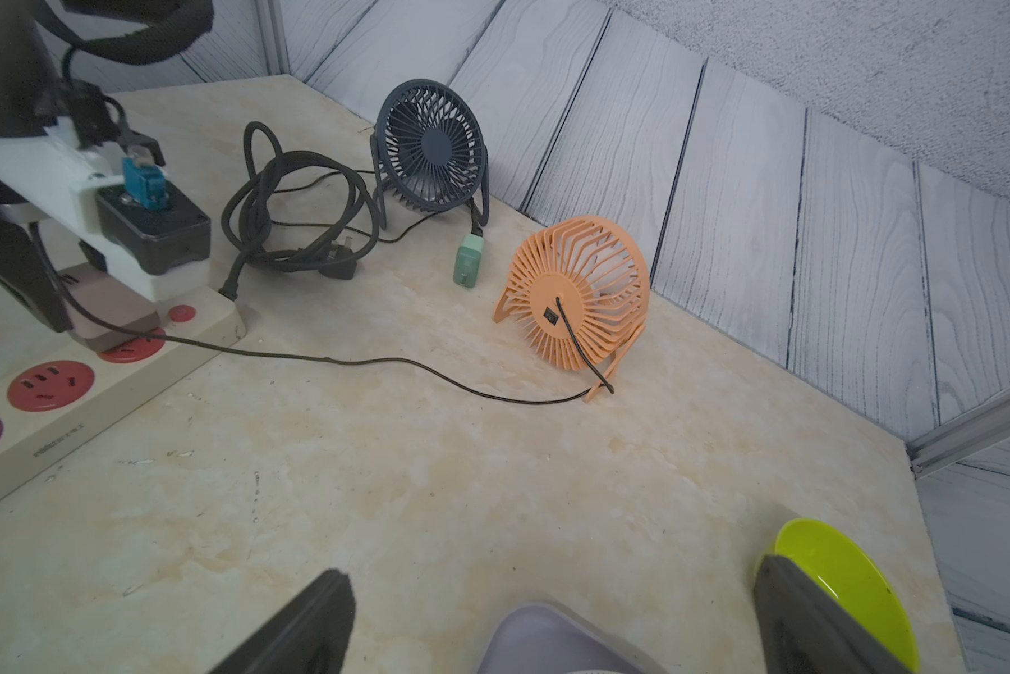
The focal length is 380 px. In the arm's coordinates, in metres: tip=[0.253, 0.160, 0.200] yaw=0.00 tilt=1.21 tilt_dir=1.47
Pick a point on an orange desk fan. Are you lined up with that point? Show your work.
Orange desk fan: pixel (578, 270)
Going straight down, the gripper lands at: (457, 666)
Error right in the image ≈ 0.060 m
Error up in the image ≈ 0.257 m
Image right, in the arm's axes = (cos(yaw), sin(yaw)) = (cos(0.00), sin(0.00)) = (1.000, 0.000)
Image up, in the arm's axes = (-sin(yaw), cos(yaw)) = (0.000, 1.000)
Move = error right × image right + error up × image up = 0.060 × (1.000, 0.000) + 0.257 × (0.000, 1.000) = (0.060, 0.257) m
New position = tip + move = (0.253, 0.160) + (0.060, 0.257) = (0.313, 0.417) m
Distance to move = √(0.060² + 0.257²) = 0.264 m
Lined up (within 0.02 m)? 0.264 ≥ 0.02, so no
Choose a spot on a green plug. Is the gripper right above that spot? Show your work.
Green plug: pixel (466, 265)
Going straight down, the gripper lands at: (457, 666)
Error right in the image ≈ -0.039 m (measured in the arm's xy plane; from this camera angle, the point appears right of the landing spot)
Error up in the image ≈ 0.325 m
Image right, in the arm's axes = (cos(yaw), sin(yaw)) = (cos(0.00), sin(0.00)) = (1.000, 0.000)
Image up, in the arm's axes = (-sin(yaw), cos(yaw)) = (0.000, 1.000)
Move = error right × image right + error up × image up = -0.039 × (1.000, 0.000) + 0.325 × (0.000, 1.000) = (-0.039, 0.325) m
New position = tip + move = (0.253, 0.160) + (-0.039, 0.325) = (0.214, 0.485) m
Distance to move = √((-0.039)² + 0.325²) = 0.327 m
Lined up (within 0.02 m)? 0.327 ≥ 0.02, so no
